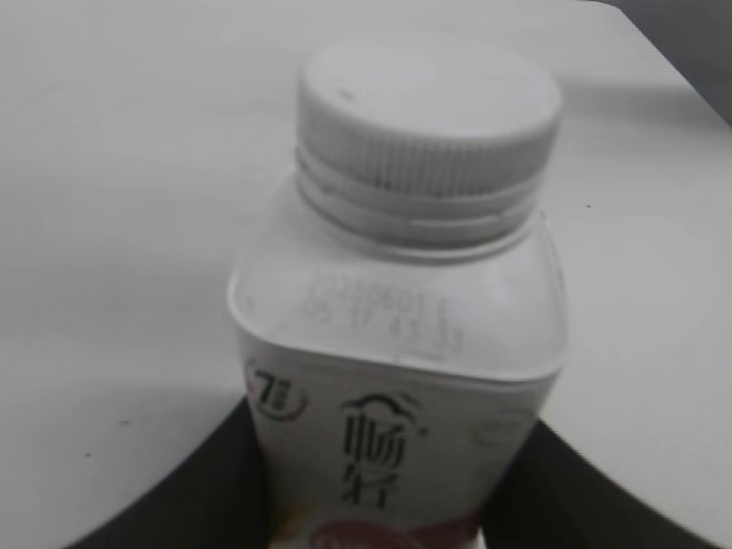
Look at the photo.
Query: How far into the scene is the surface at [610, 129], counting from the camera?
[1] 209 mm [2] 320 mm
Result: 2
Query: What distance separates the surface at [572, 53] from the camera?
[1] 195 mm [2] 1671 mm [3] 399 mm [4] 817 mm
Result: 3
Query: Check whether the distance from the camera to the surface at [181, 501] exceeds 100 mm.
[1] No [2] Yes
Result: 1
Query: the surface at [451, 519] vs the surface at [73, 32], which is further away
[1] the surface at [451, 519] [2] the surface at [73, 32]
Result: 2
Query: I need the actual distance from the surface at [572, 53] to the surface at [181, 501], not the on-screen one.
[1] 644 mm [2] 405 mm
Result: 2
